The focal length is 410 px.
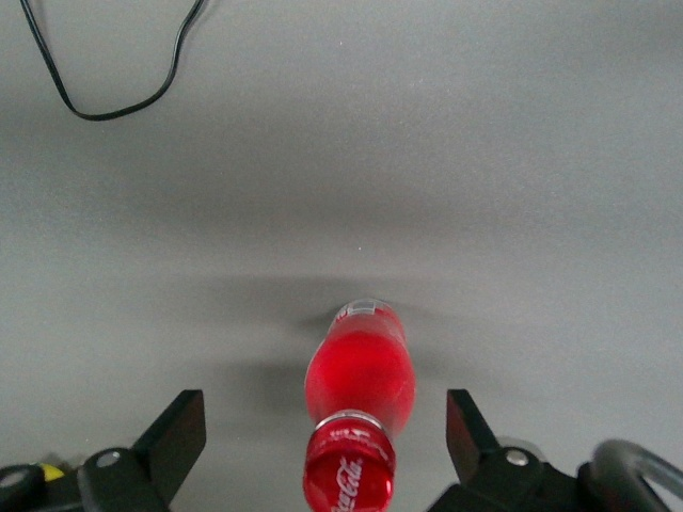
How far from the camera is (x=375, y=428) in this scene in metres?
0.127

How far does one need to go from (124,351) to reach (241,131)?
0.186 meters

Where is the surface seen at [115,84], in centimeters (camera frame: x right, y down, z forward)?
(-16.8, -12.5, 29.7)

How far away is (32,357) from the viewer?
31.2cm

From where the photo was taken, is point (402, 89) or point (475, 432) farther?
point (402, 89)

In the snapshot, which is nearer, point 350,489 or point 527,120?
point 350,489

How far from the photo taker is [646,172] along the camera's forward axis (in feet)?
0.918

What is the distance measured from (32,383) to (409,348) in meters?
0.289

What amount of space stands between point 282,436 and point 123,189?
0.218 meters

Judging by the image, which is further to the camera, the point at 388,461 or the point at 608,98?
the point at 608,98

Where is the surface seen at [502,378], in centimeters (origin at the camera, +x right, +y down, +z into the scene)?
(11.1, 8.7, 29.3)

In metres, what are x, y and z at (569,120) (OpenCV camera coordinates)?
(0.153, -0.094, 0.281)

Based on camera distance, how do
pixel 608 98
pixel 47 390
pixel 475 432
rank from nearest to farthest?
pixel 475 432 → pixel 608 98 → pixel 47 390

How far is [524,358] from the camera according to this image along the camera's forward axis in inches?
11.46

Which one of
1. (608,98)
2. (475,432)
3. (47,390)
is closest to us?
(475,432)

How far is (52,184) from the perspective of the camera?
0.304 metres

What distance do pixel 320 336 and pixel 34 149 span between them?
10.00 inches

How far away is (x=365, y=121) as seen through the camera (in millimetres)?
289

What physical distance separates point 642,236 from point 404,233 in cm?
16.4

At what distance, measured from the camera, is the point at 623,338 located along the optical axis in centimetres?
28.7

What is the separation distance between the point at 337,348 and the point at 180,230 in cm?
17.6

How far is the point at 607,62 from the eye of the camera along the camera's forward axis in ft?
0.911

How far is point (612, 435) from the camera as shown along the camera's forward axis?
291 millimetres
